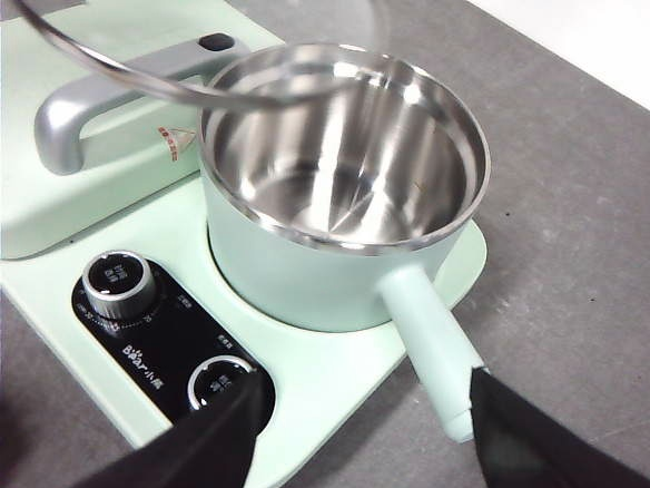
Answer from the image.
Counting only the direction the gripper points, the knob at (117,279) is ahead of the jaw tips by 14.0 centimeters.
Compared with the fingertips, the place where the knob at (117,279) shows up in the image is higher.
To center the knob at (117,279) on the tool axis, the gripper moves 13.0 centimeters left and 3.0 centimeters down.
